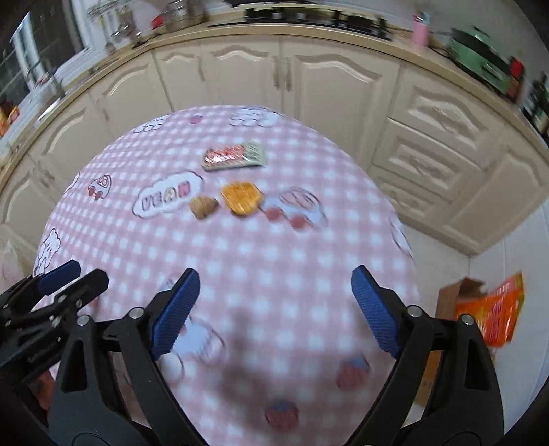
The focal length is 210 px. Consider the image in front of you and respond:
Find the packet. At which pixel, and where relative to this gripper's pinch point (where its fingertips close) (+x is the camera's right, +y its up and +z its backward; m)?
(235, 156), offset (-0.048, 0.101, -0.111)

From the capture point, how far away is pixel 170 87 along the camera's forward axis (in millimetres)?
978

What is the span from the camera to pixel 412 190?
2.512 ft

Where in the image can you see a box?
[450, 298]

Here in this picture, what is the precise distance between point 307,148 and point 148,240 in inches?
8.45

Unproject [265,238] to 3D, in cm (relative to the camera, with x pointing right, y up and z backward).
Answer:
(-0.9, -2.5, -19.4)

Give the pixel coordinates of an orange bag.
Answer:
[494,315]

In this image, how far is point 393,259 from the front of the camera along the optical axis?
0.17 m

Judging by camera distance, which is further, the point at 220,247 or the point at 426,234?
the point at 426,234

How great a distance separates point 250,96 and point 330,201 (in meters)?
0.79

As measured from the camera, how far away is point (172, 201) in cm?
22.3

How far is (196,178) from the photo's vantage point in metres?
0.24

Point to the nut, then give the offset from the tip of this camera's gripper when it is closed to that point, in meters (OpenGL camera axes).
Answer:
[202,206], offset (-0.078, 0.041, -0.087)

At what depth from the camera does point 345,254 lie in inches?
7.10

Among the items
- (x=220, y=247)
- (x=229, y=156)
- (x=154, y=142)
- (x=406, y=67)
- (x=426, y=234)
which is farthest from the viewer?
(x=426, y=234)

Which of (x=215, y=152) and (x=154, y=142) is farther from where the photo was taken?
(x=154, y=142)

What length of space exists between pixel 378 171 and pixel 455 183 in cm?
34.0

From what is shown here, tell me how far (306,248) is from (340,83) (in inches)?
25.22

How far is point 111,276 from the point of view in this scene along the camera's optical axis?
174 mm

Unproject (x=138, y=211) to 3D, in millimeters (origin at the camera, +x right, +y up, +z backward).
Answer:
(-167, 0, -219)

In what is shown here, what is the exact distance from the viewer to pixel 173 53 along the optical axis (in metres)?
0.76
